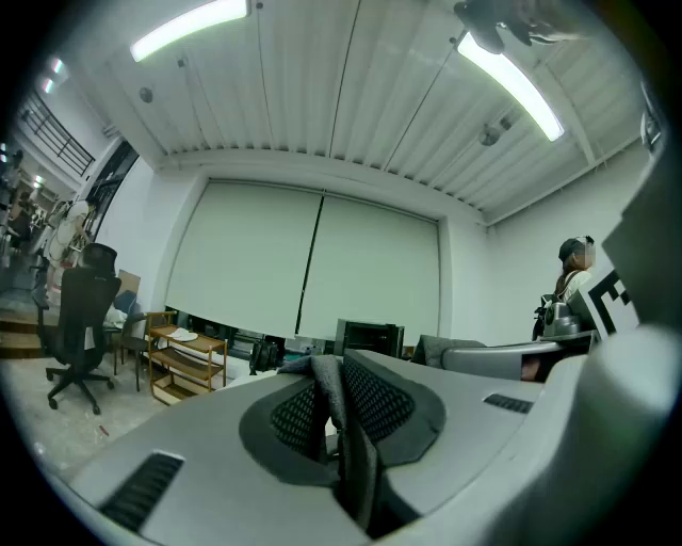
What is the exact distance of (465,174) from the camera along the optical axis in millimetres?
1580

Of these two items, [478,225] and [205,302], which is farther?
[478,225]

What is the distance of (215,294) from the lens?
1.497 metres

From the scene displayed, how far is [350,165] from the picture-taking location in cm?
179.7

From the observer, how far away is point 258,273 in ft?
5.330

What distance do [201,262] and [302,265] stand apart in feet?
3.983

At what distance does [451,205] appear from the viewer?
6.529 feet

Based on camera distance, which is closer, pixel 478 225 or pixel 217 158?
pixel 217 158

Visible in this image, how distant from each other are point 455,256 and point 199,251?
3.223m

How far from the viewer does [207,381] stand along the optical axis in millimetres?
853

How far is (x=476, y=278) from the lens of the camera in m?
1.870

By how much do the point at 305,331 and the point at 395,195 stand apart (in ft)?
6.353

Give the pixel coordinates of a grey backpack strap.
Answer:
[343,412]

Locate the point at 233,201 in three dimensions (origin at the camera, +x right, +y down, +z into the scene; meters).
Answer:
(-1.382, -0.938, 1.742)

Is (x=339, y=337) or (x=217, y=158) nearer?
(x=339, y=337)

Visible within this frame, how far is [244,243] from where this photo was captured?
1.662 meters

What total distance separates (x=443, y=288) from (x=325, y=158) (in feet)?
7.391

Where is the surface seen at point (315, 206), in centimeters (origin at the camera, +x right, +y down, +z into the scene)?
(-31.6, -83.7, 189.3)
